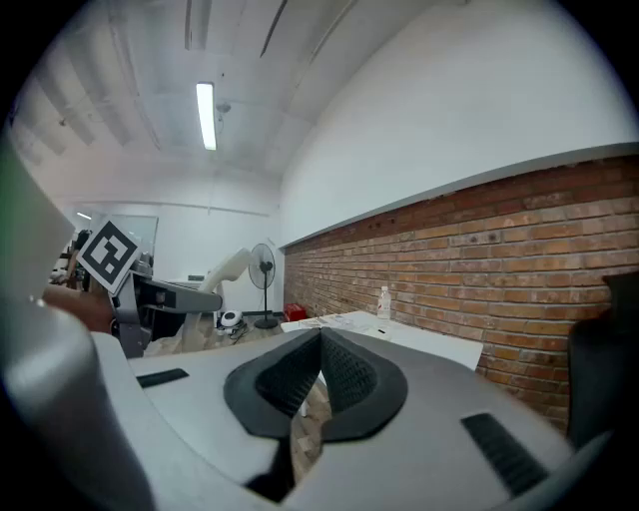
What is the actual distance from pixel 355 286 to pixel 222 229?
2.763 metres

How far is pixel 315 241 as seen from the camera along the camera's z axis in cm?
187.3

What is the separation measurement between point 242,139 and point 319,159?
1.683 metres

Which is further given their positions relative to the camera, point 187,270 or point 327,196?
point 187,270

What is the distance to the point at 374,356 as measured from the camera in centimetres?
7.1

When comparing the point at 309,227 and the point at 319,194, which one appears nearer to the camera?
the point at 319,194

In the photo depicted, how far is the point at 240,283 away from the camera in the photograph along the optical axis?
2.724 meters

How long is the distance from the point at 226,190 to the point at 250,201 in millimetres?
556

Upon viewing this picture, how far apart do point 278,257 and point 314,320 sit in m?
2.470

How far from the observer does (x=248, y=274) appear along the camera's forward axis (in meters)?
2.800

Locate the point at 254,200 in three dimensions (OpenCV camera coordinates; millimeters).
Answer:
(-1415, -1154, 2942)

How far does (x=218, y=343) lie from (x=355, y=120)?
9.772ft

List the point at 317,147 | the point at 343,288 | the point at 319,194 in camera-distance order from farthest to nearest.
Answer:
the point at 317,147 > the point at 319,194 > the point at 343,288

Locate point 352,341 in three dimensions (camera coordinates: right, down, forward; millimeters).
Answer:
(21, 57, 90)

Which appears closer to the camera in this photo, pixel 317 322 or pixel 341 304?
pixel 317 322

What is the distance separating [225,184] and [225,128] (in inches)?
45.72

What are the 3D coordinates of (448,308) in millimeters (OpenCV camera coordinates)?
(607, 259, 569)

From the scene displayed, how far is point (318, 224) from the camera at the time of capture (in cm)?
150.3

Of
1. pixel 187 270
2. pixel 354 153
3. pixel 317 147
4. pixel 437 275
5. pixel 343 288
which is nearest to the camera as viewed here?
pixel 437 275

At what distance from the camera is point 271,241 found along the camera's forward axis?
10.085 ft

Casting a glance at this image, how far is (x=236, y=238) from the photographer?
2.758 m

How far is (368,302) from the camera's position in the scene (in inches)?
40.61

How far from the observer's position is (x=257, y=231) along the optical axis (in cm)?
295.4
